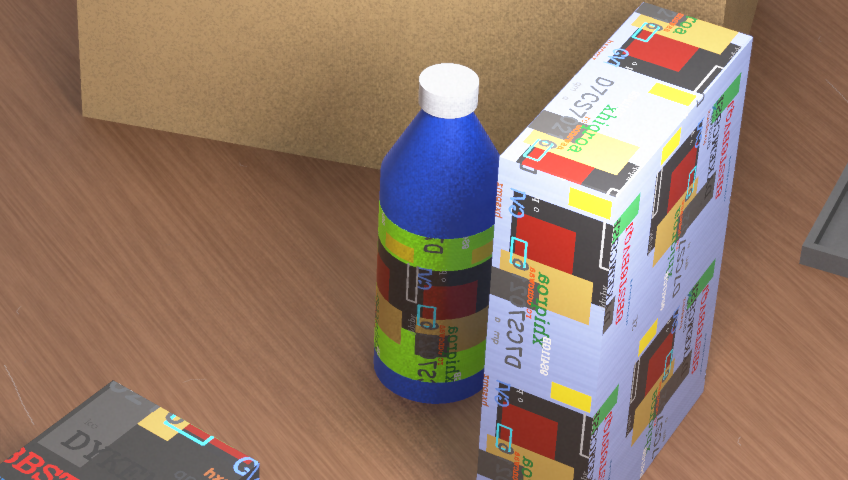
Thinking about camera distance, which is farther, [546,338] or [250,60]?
[250,60]

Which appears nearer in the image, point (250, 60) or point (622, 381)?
point (622, 381)

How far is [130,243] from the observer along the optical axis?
4.874ft

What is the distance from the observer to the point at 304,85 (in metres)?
1.528

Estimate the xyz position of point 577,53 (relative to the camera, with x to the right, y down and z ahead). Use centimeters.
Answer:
(8.7, -10.6, 146.8)

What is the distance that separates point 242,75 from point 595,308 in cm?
40.8

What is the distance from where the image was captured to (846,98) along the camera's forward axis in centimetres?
163.1

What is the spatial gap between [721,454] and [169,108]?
1.365 feet

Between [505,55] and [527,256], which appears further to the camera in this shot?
[505,55]

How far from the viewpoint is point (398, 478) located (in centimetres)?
133.9

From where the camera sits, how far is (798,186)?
5.102ft

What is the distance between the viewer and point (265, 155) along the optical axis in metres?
1.558

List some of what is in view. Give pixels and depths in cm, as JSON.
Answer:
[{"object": "box", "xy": [611, 254], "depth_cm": 117.4}]

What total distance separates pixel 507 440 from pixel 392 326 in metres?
0.123

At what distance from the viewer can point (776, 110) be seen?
5.307 ft

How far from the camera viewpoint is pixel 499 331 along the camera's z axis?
1.234 m

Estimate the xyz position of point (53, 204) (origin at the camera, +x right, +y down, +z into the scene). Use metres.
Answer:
(-0.216, -0.021, 1.512)
